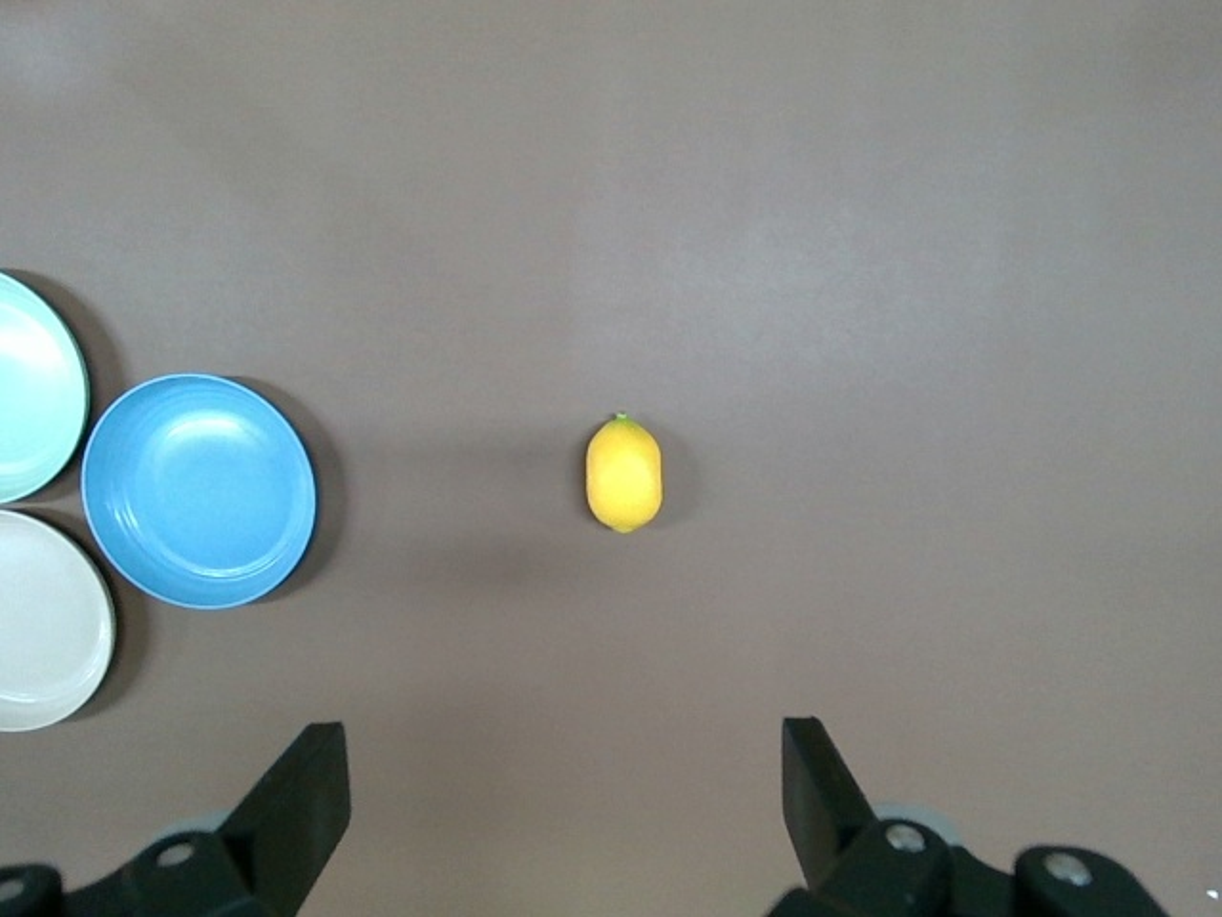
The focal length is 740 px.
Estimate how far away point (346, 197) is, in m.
0.597
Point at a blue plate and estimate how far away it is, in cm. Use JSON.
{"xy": [197, 478], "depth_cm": 62.5}
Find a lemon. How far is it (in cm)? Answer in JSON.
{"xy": [621, 457], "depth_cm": 54.9}
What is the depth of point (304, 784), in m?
0.128
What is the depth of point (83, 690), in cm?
64.9
